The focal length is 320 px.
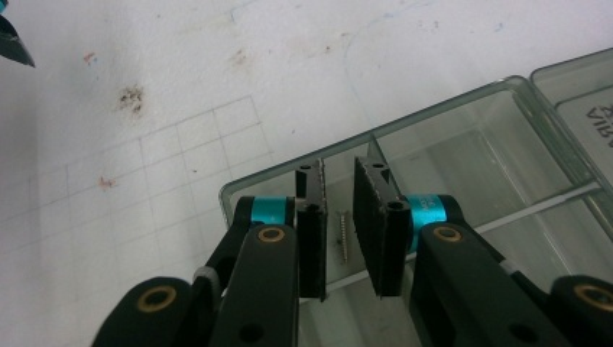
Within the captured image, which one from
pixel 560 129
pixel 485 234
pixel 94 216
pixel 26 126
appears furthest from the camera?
pixel 26 126

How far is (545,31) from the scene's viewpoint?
17.1cm

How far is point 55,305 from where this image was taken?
160 millimetres

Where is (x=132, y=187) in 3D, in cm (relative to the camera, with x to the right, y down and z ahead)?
(-9.8, 0.8, 17.7)

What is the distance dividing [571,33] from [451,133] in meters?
0.089

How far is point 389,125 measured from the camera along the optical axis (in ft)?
0.417

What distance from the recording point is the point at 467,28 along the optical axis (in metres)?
0.179

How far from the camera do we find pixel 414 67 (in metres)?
0.176

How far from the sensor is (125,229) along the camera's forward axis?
169 mm

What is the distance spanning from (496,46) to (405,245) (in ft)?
0.504

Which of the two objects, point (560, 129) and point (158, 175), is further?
point (158, 175)

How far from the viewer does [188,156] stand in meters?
0.178

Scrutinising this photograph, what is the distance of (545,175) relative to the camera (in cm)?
14.7

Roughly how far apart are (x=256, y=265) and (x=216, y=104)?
0.148 metres

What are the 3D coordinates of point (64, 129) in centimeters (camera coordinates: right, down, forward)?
(-15.3, -2.8, 19.7)

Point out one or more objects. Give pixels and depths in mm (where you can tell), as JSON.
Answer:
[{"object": "clear plastic organizer box", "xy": [506, 145]}, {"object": "small screw", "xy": [343, 234], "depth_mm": 151}]

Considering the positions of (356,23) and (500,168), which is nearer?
(500,168)

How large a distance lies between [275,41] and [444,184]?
0.131m
